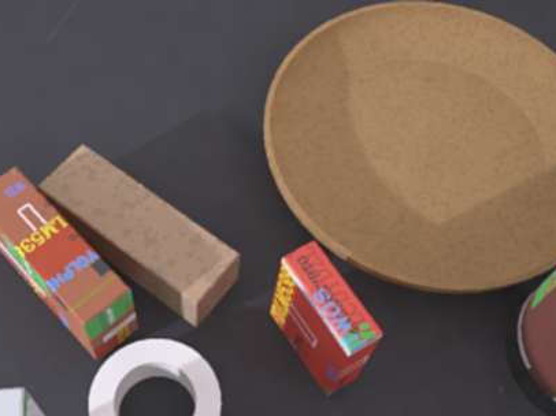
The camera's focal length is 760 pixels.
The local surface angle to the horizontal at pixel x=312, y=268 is 0 degrees.
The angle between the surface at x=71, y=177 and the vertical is 90 degrees.
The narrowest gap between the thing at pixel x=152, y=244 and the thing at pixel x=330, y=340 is 2.1 cm.
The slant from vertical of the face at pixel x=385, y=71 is 90 degrees.
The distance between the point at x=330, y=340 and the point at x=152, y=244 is 8.6 cm.
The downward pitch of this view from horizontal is 60 degrees.
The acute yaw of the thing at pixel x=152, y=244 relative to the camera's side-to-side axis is 36 degrees.
